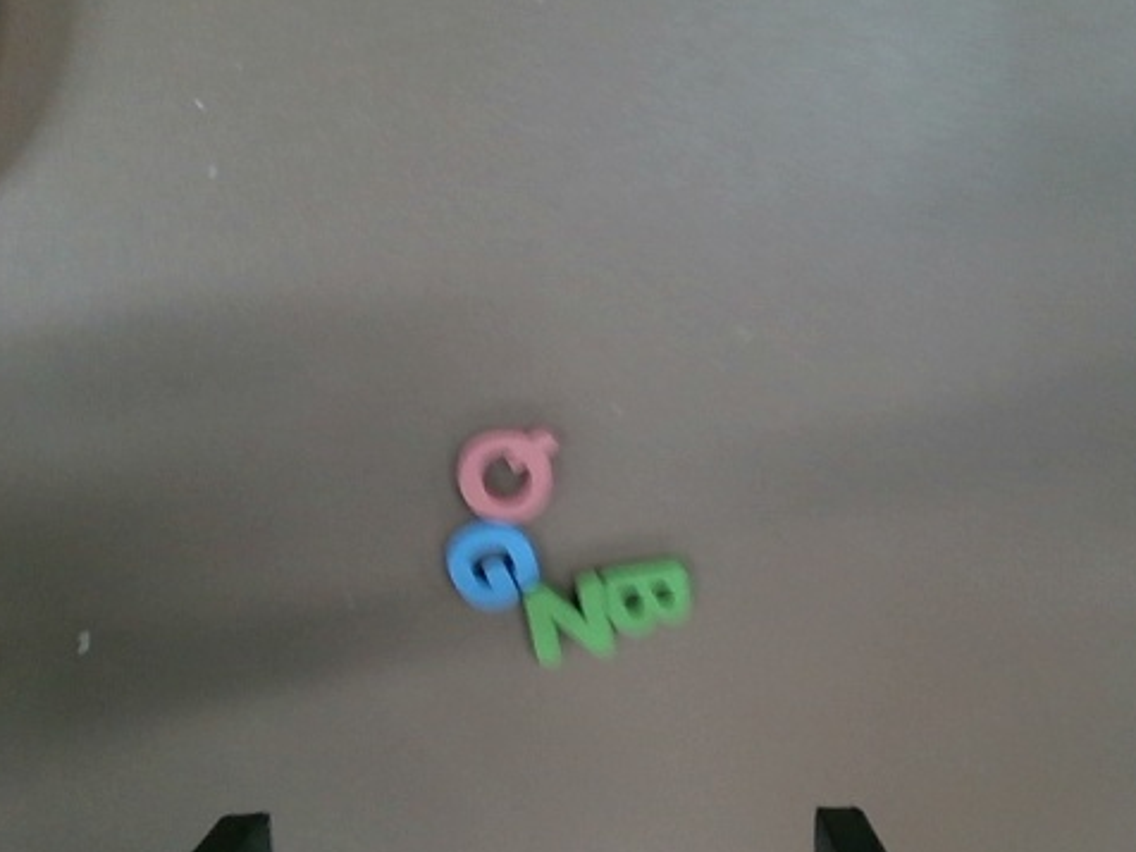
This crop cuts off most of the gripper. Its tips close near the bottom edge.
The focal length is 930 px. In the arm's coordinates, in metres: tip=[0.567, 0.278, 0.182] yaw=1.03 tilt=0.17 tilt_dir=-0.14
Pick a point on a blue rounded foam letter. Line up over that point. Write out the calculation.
Blue rounded foam letter: at (490, 557)
Where the gripper would land: (536, 516)
Error right in the image ≈ -0.017 m
Error up in the image ≈ -0.014 m
Image right, in the arm's axes = (cos(yaw), sin(yaw)) = (cos(1.03), sin(1.03)) = (0.515, 0.857)
Image up, in the arm's axes = (-sin(yaw), cos(yaw)) = (-0.857, 0.515)
Move = error right × image right + error up × image up = -0.017 × (0.515, 0.857) + (-0.014) × (-0.857, 0.515) = (0.003, -0.022) m
Goal = tip + move = (0.567, 0.278) + (0.003, -0.022) = (0.570, 0.256) m
Distance to move = √(0.003² + (-0.022)²) = 0.022 m
Already lined up (within 0.02 m)? 0.022 ≥ 0.02, so no
